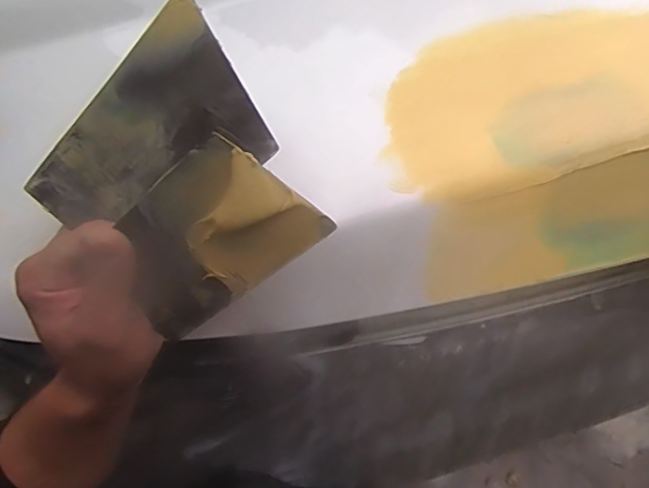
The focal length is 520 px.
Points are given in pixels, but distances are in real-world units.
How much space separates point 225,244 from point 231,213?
21mm

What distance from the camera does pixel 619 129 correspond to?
1.041 feet

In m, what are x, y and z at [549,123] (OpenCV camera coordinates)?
(0.137, -0.074, 0.320)

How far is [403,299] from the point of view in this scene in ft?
1.108

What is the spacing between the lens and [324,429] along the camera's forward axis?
489 mm

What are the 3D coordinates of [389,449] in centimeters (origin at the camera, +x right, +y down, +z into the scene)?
(6.5, 20.4, 52.1)

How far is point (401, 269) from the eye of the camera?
0.332 meters

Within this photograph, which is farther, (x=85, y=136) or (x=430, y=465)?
(x=430, y=465)

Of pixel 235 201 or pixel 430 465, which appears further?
pixel 430 465

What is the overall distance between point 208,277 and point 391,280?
0.416 ft

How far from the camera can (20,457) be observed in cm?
32.4

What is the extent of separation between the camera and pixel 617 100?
32.1 centimetres

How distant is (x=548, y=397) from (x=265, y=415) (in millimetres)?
261

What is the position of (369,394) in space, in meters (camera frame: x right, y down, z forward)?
(0.038, 0.127, 0.442)

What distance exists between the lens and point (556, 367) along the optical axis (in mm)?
456

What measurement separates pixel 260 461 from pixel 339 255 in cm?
32.3

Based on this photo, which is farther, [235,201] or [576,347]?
[576,347]

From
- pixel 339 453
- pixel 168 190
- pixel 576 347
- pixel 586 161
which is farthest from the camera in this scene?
pixel 339 453

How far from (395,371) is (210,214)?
245 millimetres

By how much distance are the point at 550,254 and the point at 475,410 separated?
0.683 ft

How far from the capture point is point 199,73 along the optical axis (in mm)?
216

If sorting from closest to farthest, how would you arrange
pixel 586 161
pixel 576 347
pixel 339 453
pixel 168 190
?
pixel 168 190
pixel 586 161
pixel 576 347
pixel 339 453

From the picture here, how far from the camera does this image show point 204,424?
47.7 centimetres
